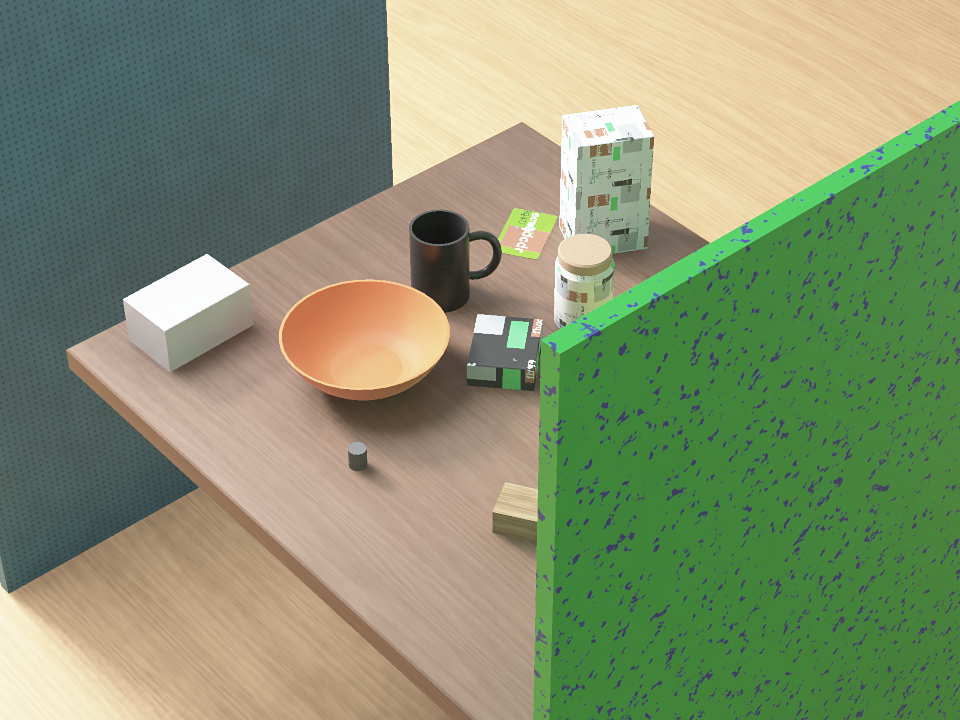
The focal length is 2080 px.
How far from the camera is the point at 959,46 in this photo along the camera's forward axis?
384.6cm

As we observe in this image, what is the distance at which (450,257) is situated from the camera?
2258 millimetres

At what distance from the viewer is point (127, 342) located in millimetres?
2270

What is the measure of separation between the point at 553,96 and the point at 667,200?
0.36 meters

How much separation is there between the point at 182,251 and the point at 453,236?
53.7 cm

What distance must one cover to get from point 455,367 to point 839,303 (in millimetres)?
623

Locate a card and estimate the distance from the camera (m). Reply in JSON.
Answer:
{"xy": [526, 233], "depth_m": 2.414}

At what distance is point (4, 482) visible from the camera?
2.71 m

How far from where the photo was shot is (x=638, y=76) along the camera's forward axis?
12.381 ft

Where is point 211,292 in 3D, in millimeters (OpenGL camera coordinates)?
(-289, 73, -2242)

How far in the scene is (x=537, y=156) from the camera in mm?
2532

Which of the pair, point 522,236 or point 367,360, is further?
point 522,236

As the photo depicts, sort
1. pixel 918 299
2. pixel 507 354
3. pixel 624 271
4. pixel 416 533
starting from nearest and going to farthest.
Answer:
pixel 918 299 → pixel 416 533 → pixel 507 354 → pixel 624 271

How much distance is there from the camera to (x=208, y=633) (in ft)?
9.07

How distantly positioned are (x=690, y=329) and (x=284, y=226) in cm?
132.5

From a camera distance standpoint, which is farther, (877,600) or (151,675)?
(151,675)

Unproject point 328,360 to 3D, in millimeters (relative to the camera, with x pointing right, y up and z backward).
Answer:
(-163, -1, -2239)

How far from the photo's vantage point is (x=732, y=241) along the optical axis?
156.8 centimetres

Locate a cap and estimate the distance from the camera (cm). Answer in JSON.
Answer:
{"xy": [357, 456], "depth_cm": 210.2}
